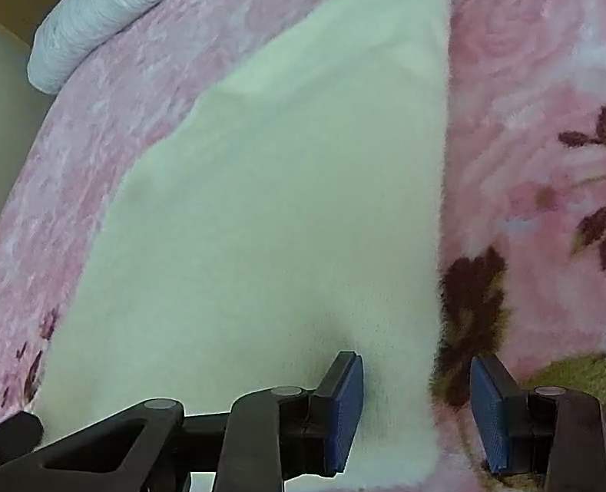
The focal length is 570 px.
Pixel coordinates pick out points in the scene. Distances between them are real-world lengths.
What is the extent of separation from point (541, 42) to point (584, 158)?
0.283 feet

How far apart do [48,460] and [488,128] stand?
0.790ft

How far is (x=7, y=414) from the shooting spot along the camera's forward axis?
0.559m

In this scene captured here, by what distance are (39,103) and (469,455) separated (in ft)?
7.788

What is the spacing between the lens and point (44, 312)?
614 millimetres

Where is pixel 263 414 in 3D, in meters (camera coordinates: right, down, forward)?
(-0.007, 0.028, 0.092)

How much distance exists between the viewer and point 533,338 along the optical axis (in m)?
0.192

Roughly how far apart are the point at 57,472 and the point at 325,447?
4.9cm

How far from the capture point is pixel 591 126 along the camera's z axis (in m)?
0.215

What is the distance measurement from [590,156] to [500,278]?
63 millimetres

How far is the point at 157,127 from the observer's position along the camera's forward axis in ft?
2.122

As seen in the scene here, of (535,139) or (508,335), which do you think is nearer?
(508,335)

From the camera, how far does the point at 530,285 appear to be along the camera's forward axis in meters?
0.203

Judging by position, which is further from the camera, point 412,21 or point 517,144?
point 412,21

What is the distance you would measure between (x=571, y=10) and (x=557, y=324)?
0.174 m

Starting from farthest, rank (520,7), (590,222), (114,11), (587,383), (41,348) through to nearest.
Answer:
(114,11)
(41,348)
(520,7)
(590,222)
(587,383)

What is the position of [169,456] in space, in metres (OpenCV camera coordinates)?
(-0.022, 0.032, 0.083)

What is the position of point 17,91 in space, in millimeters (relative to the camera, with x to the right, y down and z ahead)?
(-1177, -596, 2052)

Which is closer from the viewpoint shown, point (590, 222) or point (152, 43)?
point (590, 222)

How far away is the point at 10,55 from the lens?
6.618ft

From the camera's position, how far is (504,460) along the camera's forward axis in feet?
0.309

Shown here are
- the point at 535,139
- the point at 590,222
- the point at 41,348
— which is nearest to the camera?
the point at 590,222

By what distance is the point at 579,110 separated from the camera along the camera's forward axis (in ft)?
0.736
